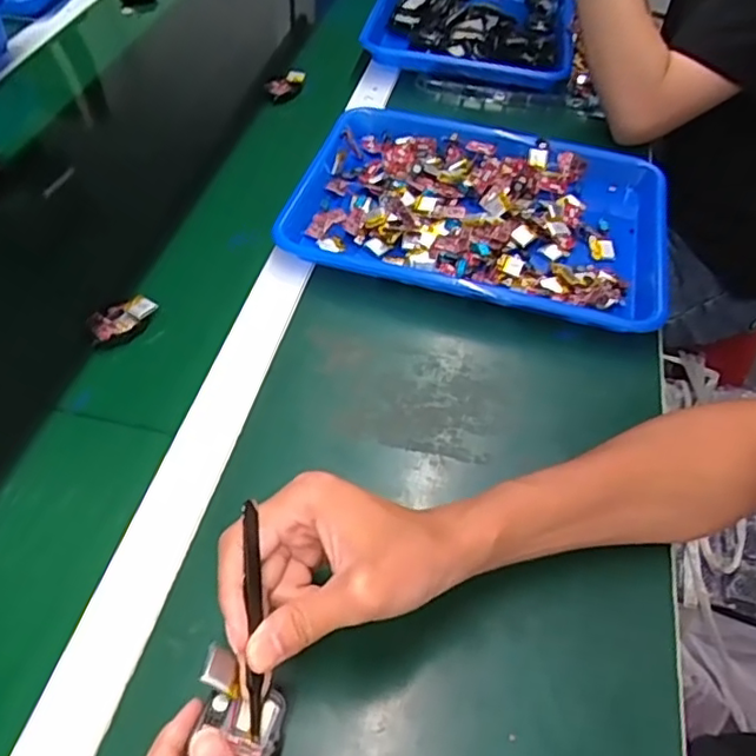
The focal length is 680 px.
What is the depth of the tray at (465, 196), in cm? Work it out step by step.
Edge pixels: (283, 206), (668, 292)
Actual size ≈ 37.4 cm
Size in pixels = √((668 - 283)² + (292 - 206)²) = 394 px
Distance = focal length · actual size / size in pixels = 680 · 37.4 / 394 = 64.5 cm
